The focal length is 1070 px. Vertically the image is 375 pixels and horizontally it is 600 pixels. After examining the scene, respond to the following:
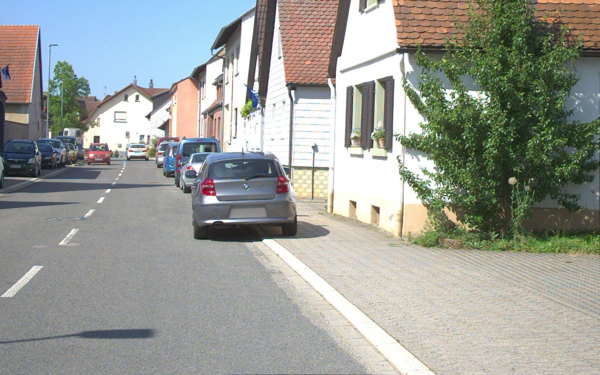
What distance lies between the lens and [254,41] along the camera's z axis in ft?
160

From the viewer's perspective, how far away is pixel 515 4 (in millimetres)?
16549

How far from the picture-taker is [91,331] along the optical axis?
8.66 meters

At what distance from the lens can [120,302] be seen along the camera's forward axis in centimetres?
1016

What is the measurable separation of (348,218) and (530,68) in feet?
21.0

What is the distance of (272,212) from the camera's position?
17.2 meters

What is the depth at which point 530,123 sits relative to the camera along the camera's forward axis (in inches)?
635

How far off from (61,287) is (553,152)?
7.89m

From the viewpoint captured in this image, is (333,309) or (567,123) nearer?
(333,309)

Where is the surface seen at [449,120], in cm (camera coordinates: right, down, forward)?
(237, -98, 1678)

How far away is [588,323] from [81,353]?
4.16 metres

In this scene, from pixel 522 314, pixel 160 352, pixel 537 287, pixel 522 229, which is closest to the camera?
pixel 160 352

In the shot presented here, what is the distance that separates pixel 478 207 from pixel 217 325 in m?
8.99

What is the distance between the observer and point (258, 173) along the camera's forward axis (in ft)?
56.4

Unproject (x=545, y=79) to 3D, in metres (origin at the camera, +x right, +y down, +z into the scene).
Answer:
(3.71, -1.55, 16.06)

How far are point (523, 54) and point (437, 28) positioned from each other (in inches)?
66.4

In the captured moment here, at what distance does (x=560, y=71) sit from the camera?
15.5 metres

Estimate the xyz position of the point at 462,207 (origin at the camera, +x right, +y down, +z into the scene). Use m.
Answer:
(2.69, 0.39, 17.44)

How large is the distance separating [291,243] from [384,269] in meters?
3.27

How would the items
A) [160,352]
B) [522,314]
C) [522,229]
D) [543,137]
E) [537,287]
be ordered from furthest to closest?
1. [522,229]
2. [543,137]
3. [537,287]
4. [522,314]
5. [160,352]

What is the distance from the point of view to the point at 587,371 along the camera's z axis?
7160 millimetres

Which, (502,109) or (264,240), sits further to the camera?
(264,240)

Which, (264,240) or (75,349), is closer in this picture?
(75,349)
